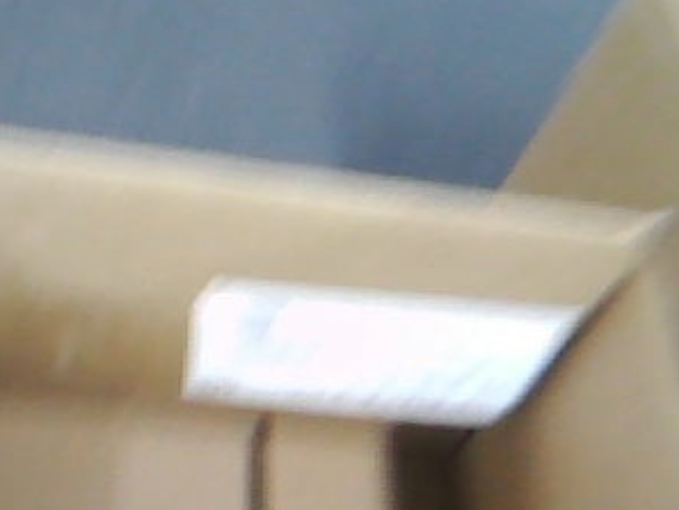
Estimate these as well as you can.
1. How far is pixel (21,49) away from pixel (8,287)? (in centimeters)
19.1 cm.
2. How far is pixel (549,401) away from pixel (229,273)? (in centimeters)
10.7 cm.
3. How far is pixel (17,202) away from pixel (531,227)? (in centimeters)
12.7 cm.
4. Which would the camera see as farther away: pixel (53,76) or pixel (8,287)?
Pixel (53,76).
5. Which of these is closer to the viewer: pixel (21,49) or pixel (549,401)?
Pixel (549,401).
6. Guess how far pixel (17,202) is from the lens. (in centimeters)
26.5 cm.
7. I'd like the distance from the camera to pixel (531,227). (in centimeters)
28.8 cm.
